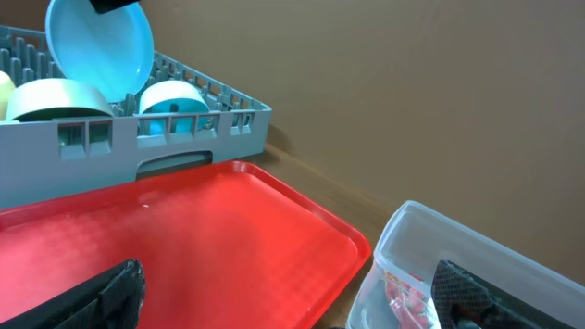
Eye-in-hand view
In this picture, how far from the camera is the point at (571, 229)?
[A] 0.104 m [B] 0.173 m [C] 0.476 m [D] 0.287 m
C
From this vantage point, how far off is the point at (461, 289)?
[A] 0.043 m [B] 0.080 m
B
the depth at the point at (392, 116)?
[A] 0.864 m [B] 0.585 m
B
